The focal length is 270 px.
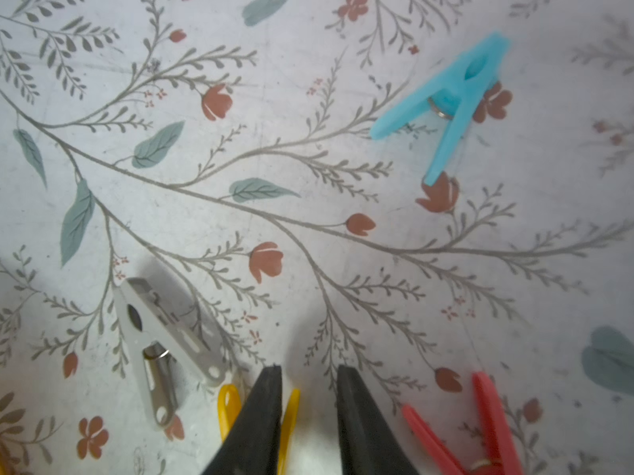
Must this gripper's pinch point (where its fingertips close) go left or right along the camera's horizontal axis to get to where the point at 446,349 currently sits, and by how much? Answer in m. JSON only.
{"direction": "right", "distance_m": 0.050}

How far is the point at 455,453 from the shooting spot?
0.317ft

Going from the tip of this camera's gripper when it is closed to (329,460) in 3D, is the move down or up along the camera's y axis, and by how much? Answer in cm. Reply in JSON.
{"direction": "down", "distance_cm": 2.9}

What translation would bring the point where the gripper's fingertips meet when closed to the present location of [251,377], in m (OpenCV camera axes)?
(-0.024, 0.004, 0.013)

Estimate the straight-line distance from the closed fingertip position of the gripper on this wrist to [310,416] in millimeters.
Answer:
17

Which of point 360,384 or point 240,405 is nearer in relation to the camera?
point 360,384

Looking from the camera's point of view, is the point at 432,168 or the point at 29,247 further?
the point at 29,247

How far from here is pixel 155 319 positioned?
0.104 meters

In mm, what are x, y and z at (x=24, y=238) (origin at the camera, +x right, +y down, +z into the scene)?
(-149, 0, 130)

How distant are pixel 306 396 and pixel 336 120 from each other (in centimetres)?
10.7

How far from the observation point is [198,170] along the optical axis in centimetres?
12.2

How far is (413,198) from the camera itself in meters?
0.108

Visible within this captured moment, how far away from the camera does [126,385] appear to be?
4.53 inches

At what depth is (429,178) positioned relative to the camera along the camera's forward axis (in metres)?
0.103

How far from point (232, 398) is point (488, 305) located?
10.3 centimetres

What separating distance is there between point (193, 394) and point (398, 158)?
125 mm

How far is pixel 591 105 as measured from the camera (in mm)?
103

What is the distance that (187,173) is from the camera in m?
0.122

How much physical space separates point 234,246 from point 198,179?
0.114 feet

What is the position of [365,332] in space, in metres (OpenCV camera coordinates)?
(0.019, 0.034, 0.105)

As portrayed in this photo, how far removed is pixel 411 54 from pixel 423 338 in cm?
10.9

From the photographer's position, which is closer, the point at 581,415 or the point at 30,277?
the point at 581,415

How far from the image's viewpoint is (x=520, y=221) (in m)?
0.102

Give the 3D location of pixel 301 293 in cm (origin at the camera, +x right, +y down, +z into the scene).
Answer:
(-0.7, 2.1, 11.0)

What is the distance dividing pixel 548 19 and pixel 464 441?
155mm
